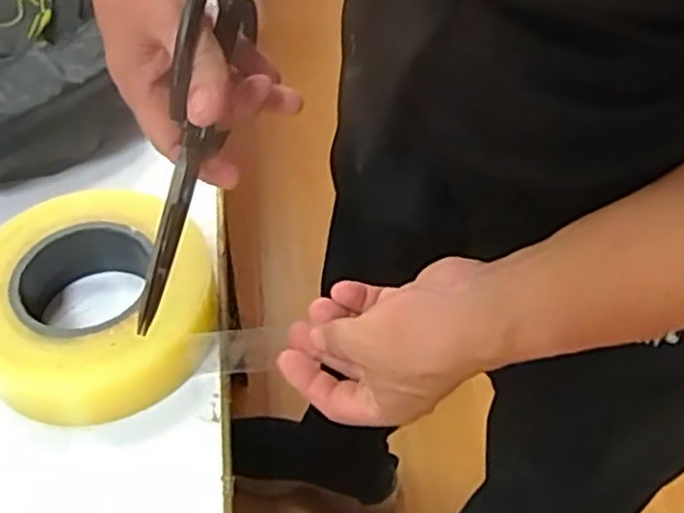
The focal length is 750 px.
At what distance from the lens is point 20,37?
62.0cm

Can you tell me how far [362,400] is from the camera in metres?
0.41

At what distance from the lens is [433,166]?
0.43 m

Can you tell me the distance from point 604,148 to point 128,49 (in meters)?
0.22

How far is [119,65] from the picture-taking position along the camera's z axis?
349 millimetres

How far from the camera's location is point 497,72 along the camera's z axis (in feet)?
1.09

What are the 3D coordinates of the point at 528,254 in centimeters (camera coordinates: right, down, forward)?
(8.5, -0.2, 35.0)

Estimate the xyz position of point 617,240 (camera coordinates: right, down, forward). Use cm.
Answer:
(11.5, -0.8, 32.0)

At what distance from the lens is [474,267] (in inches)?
14.54

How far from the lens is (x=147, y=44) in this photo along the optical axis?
1.129 feet

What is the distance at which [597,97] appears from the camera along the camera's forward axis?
313 mm

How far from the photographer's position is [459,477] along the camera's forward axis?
1.08 metres

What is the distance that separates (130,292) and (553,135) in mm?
288

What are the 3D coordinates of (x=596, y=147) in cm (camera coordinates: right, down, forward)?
(11.3, -5.0, 33.7)
